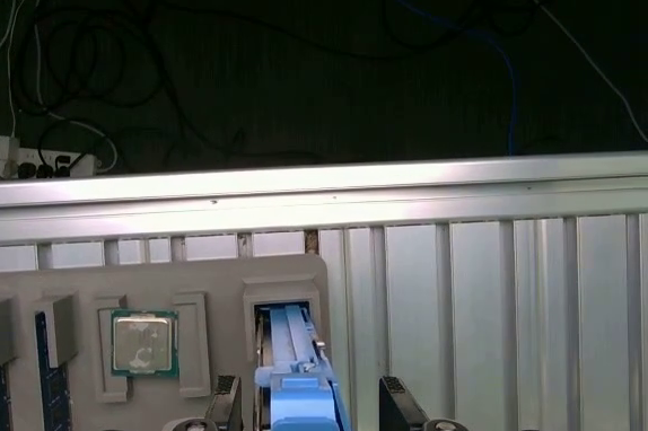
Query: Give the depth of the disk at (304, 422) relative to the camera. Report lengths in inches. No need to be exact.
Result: 4 inches
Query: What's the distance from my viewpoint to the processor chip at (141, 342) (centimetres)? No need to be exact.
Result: 25 centimetres
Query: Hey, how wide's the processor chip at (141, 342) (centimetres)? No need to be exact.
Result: 4 centimetres
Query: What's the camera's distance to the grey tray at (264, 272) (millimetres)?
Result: 261 millimetres
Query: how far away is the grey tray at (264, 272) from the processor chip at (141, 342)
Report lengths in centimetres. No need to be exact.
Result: 8 centimetres
